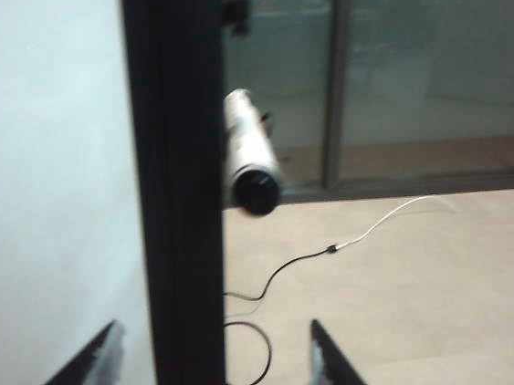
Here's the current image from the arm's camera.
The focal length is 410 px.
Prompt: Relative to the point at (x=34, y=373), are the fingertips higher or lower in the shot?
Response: Higher

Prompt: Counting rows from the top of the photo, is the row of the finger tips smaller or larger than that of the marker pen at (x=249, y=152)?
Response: Larger

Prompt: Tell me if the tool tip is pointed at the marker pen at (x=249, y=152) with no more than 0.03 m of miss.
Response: Yes

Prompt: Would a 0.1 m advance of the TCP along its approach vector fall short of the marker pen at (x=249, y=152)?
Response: No

